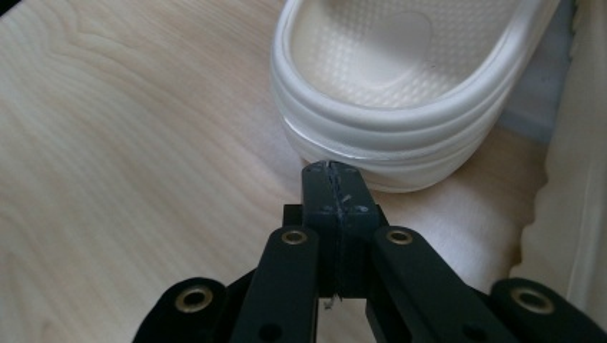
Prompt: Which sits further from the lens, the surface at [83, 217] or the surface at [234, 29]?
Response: The surface at [234, 29]

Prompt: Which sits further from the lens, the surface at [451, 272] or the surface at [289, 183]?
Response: The surface at [289, 183]

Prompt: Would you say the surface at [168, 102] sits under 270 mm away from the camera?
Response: Yes

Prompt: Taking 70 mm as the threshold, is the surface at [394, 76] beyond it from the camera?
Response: Yes

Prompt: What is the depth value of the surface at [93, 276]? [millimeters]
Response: Roughly 152 mm

